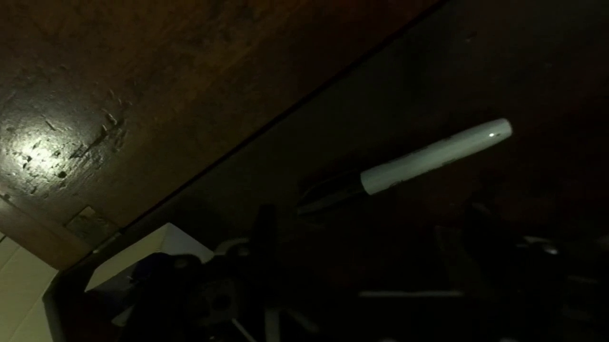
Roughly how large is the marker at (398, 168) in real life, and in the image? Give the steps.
Real size: about 13.8 cm
Opposite edges: (295, 206), (512, 128)
Size in the image = sqrt((512 - 295)^2 + (206 - 128)^2) = 231 px
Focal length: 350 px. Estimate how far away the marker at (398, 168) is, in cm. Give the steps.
Depth = focal length * real size / size in the image = 350 * 13.8 / 231 = 20.9 cm
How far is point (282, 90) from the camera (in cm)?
20.0
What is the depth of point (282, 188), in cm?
24.8
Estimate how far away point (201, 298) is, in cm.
9.7
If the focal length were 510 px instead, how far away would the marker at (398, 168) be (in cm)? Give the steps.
Depth = focal length * real size / size in the image = 510 * 13.8 / 231 = 30.5 cm
